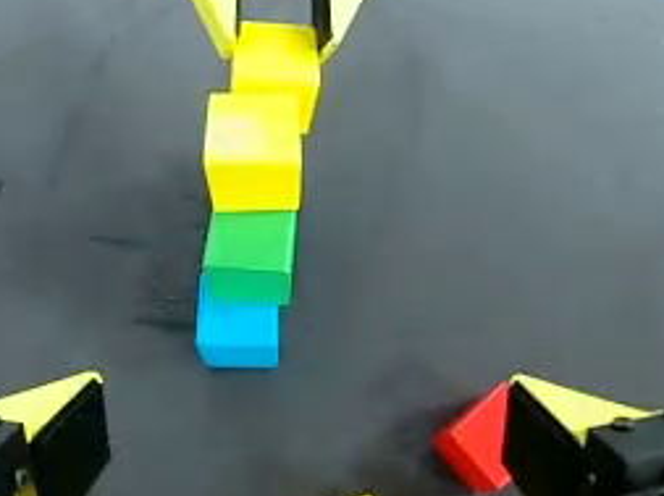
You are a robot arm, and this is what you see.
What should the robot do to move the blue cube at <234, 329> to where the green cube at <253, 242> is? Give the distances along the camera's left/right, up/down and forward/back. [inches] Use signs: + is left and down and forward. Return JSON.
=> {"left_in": -0.3, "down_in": -1.3, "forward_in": -0.4}
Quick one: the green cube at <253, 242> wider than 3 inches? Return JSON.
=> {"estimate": false}
